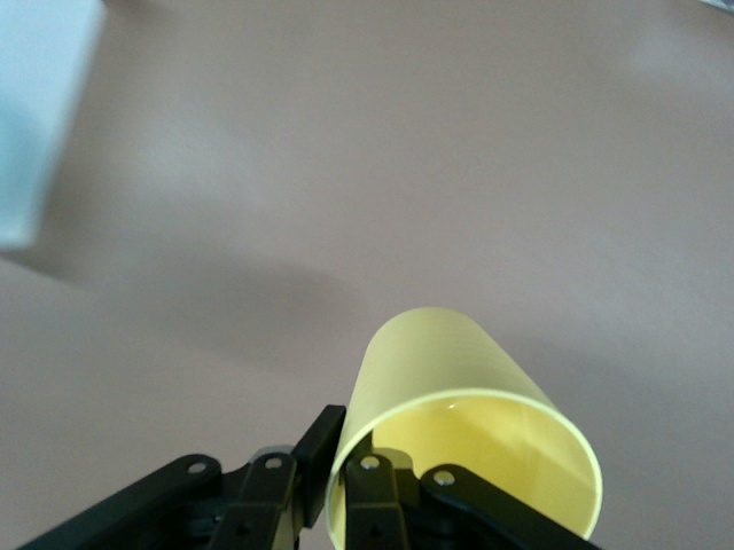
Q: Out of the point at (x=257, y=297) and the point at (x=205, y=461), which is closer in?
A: The point at (x=205, y=461).
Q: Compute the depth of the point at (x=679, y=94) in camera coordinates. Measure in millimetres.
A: 346 millimeters.
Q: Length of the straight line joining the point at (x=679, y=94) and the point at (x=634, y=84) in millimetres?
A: 36 millimeters.
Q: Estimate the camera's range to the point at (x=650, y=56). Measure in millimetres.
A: 345 millimeters.
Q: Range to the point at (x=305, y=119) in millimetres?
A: 357 millimeters.
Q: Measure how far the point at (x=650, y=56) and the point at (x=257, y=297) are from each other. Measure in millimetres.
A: 366 millimeters.
